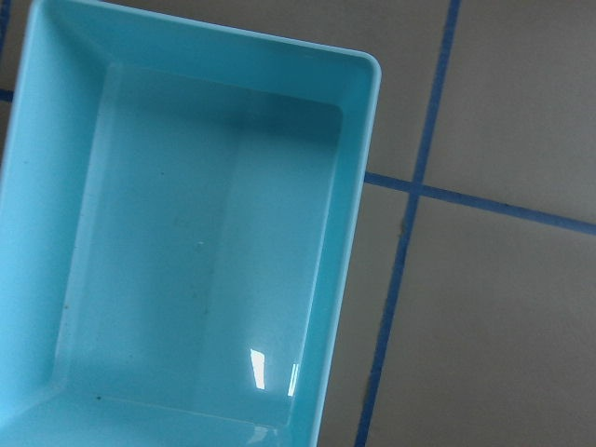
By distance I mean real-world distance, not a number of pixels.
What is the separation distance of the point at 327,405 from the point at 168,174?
0.862ft

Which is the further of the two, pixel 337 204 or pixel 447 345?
pixel 447 345

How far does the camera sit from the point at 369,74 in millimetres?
306

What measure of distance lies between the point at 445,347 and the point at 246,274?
0.659 feet

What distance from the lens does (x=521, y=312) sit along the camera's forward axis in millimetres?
411

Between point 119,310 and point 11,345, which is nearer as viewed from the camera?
point 11,345

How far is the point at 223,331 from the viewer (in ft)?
1.310

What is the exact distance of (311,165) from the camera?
1.321ft

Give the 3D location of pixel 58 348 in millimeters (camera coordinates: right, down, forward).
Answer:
(-222, 117, 396)

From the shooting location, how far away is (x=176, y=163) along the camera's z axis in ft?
1.313

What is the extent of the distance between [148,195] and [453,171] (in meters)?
0.287

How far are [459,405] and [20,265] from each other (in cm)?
39.9

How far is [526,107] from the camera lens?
41.2 centimetres

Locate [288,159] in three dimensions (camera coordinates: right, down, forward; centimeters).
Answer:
(-1.0, -5.8, 40.2)

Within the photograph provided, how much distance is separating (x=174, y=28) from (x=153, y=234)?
0.181 metres

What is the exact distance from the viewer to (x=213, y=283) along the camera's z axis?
1.310 feet

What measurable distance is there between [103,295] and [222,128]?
0.624 feet

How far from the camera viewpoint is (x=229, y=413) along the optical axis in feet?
1.309

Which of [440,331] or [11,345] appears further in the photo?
[440,331]

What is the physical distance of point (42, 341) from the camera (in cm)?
37.2

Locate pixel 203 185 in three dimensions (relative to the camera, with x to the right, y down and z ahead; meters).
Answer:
(-0.089, -0.034, 0.400)
